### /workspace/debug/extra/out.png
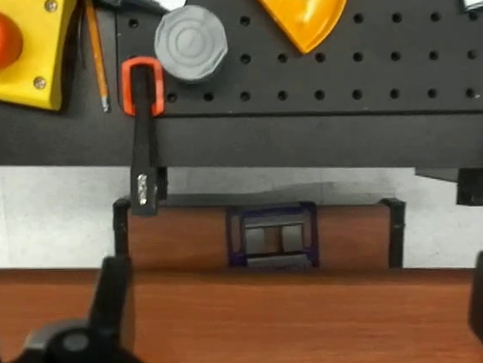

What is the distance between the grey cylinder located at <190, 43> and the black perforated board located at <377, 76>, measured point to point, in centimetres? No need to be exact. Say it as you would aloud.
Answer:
fourteen centimetres
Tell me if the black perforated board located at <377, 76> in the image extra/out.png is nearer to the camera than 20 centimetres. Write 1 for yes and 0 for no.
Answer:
0
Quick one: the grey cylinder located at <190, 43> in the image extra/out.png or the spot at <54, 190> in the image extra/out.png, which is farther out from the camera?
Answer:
the spot at <54, 190> in the image extra/out.png
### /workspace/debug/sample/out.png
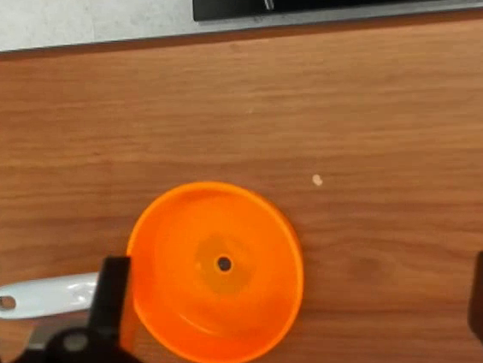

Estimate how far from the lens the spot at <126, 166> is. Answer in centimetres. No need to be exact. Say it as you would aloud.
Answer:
thirty-four centimetres
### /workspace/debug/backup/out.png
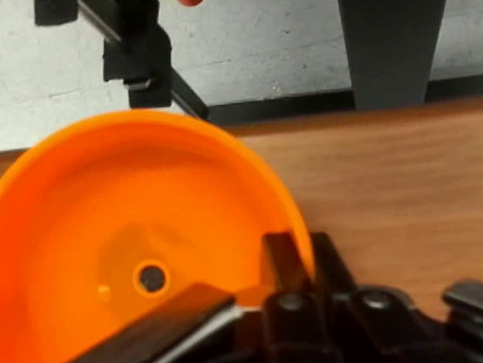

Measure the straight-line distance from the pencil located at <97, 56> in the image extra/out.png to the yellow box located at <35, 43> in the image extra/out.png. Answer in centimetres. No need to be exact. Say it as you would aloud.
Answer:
six centimetres
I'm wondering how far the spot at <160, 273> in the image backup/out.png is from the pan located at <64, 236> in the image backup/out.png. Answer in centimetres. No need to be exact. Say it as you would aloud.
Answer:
three centimetres
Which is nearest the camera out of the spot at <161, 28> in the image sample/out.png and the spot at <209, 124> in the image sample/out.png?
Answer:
the spot at <209, 124> in the image sample/out.png
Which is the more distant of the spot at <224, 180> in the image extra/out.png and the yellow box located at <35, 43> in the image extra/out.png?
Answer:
the spot at <224, 180> in the image extra/out.png
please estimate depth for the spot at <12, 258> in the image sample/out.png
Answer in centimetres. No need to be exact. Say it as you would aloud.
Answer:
thirty-five centimetres
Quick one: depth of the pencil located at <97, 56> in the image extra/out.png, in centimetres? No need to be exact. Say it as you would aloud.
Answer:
forty-three centimetres
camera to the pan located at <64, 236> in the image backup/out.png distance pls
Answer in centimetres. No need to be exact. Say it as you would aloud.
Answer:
nineteen centimetres
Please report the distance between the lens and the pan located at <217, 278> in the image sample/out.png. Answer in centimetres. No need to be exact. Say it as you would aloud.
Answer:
thirty-three centimetres
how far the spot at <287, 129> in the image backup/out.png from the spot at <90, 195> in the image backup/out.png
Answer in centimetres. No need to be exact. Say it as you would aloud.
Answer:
seven centimetres
